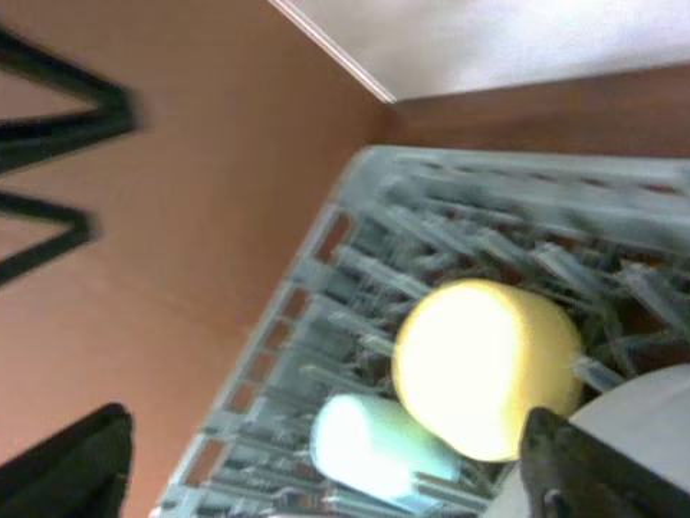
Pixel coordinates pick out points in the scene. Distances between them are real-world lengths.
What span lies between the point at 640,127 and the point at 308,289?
34.1 cm

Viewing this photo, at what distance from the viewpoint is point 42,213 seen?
0.215 meters

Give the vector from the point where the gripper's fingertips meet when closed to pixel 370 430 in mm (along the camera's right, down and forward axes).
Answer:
(21, 78, 211)

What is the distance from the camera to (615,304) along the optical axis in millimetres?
318

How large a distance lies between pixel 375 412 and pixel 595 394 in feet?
0.449

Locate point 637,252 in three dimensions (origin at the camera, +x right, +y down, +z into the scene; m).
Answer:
(0.200, -0.004, 0.327)

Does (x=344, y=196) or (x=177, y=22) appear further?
(x=177, y=22)

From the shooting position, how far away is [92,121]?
0.139 meters

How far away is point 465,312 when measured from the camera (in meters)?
0.302

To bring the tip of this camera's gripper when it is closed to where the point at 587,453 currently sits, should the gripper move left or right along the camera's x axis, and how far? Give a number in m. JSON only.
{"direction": "right", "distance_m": 0.042}

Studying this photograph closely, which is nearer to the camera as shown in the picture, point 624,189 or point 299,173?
point 624,189

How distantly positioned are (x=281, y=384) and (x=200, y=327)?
0.178 m

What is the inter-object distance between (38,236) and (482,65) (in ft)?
1.794

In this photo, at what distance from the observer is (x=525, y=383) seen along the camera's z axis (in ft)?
0.867

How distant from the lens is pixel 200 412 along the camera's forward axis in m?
0.664

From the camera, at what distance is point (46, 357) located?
55.4 centimetres

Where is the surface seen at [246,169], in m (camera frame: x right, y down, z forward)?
(-0.135, -0.123, 0.632)

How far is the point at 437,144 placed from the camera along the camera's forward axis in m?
0.588

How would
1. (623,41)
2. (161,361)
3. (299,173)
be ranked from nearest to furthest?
(623,41) → (161,361) → (299,173)

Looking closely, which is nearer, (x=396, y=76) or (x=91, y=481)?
(x=91, y=481)

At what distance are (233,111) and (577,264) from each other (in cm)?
46.1

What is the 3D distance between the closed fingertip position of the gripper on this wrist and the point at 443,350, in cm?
21.9

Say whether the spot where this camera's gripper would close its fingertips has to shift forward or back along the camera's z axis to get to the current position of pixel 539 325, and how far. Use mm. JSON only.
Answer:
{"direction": "forward", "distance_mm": 186}

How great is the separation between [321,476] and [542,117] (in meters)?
0.419

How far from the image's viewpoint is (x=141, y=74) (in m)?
0.552

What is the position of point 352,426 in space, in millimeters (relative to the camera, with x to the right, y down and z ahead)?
(5, 112, 311)

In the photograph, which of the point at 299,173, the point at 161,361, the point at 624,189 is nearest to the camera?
the point at 624,189
